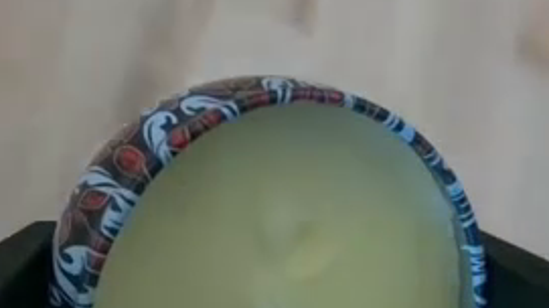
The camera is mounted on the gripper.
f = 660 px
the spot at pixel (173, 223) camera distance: 8 cm
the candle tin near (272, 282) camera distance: 9 cm
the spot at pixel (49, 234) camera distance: 10 cm
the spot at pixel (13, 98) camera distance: 26 cm
